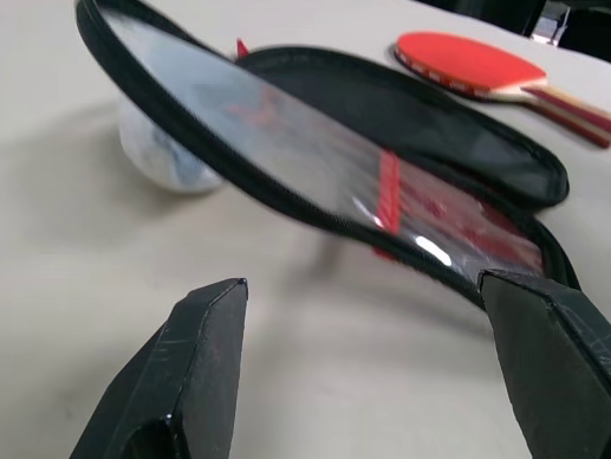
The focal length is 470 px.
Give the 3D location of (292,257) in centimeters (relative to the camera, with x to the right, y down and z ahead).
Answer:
(-0.6, 1.3, 21.2)

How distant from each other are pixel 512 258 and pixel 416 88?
0.661 feet

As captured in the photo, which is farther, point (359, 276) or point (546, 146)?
point (546, 146)

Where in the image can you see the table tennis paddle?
(493, 70)

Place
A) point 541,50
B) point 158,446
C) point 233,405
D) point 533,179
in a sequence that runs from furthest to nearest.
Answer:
point 541,50, point 533,179, point 233,405, point 158,446

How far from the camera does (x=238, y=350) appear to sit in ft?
0.310

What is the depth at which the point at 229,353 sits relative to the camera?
0.087 meters

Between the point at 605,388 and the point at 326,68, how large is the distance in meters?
0.349

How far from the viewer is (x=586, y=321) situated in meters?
0.072

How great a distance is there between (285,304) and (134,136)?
0.307 feet

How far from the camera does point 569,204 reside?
1.041 feet

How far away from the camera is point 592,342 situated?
6.7 centimetres

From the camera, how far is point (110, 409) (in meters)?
0.061

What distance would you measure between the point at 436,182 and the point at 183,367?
8.90 inches

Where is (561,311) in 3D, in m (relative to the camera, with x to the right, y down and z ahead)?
(0.042, 0.013, 0.074)

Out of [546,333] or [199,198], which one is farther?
[199,198]

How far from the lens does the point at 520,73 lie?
1.573ft

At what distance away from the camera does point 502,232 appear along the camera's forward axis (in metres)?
0.245
